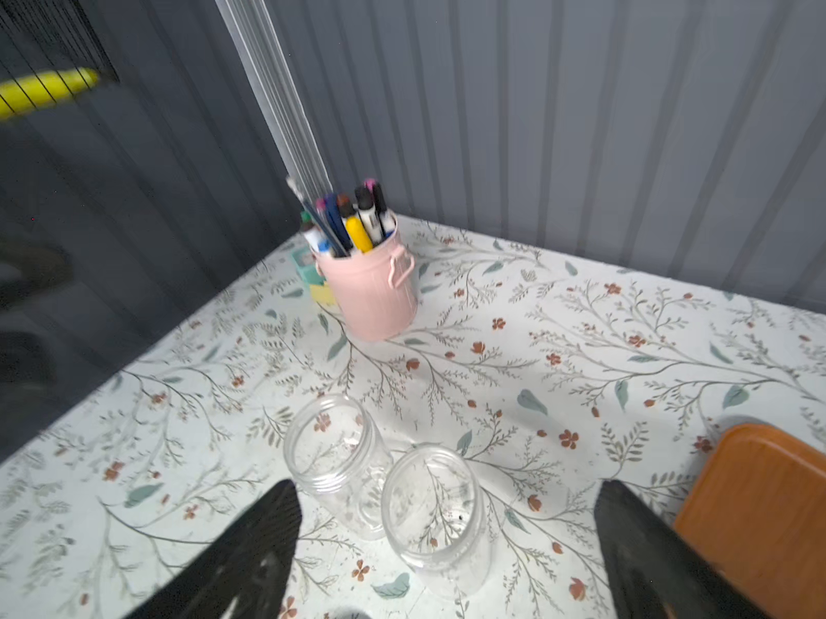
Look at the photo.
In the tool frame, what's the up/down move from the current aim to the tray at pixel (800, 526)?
Roughly 153 millimeters down.
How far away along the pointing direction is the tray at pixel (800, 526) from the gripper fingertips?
Roughly 93 millimeters ahead of the tips.
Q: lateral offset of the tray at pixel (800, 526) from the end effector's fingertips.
Best guess: 244 millimeters to the right.
